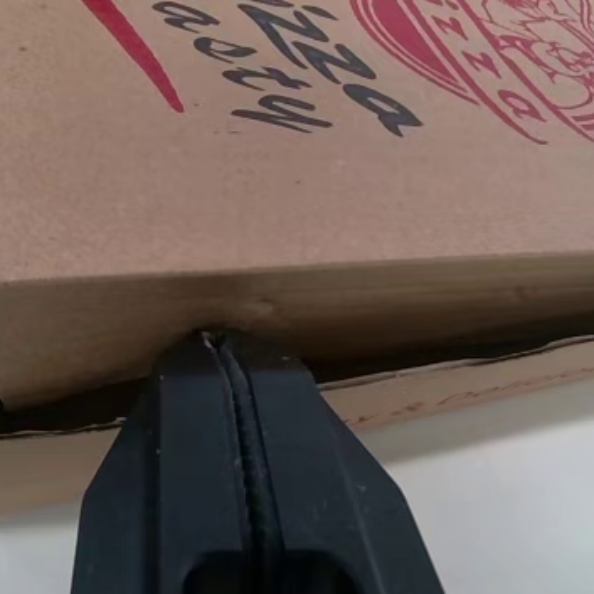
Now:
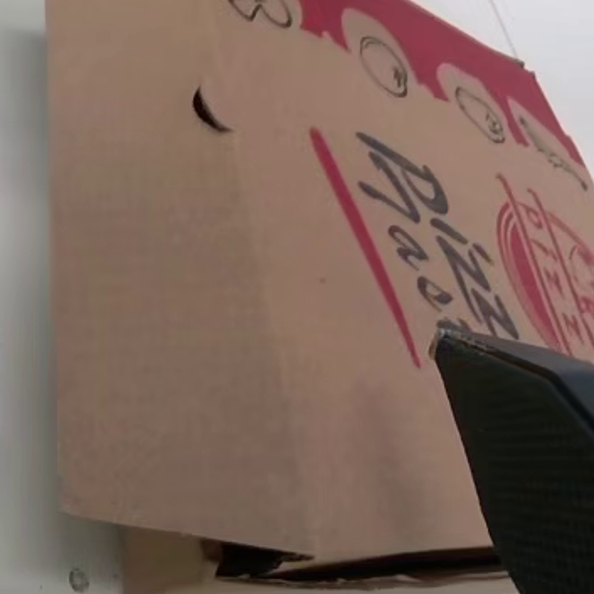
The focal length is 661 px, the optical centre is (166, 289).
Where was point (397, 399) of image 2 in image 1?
[129, 138]
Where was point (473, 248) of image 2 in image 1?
[303, 9]
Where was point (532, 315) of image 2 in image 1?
[405, 56]
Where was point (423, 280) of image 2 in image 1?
[205, 40]
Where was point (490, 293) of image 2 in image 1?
[327, 43]
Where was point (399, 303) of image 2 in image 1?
[158, 60]
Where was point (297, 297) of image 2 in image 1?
out of view
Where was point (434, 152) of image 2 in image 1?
out of view
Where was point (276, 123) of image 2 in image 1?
out of view
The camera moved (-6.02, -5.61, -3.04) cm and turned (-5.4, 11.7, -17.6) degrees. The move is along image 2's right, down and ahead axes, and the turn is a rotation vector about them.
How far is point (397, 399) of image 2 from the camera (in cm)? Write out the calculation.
In image 1: (129, 138)
Lens distortion: small
Corrected for the turn = (129, 138) rotated by (5.4, -11.7, 17.6) degrees = (50, 41)
Shift in y = 41 - 399 = -358 px
Pixels from centre = 41 - 289 = -248 px
Depth = (focal length * move down - pixels from centre * move ahead) / shift = (661 * (-5.61) - (-248) * (-3.04)) / (-358) = (-3708.21 - 753.92) / (-358) = -4462.13 / (-358) = 12.5 cm
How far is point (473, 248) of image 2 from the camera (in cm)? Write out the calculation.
In image 1: (303, 9)
Lens distortion: small
Corrected for the turn = (303, 9) rotated by (5.4, -11.7, 17.6) degrees = (259, -20)
Shift in y = -20 - 248 = -268 px
Pixels from centre = -20 - 289 = -309 px
Depth = (focal length * move down - pixels from centre * move ahead) / shift = (661 * (-5.61) - (-309) * (-3.04)) / (-268) = (-3708.21 - 939.36) / (-268) = -4647.57 / (-268) = 17.3 cm
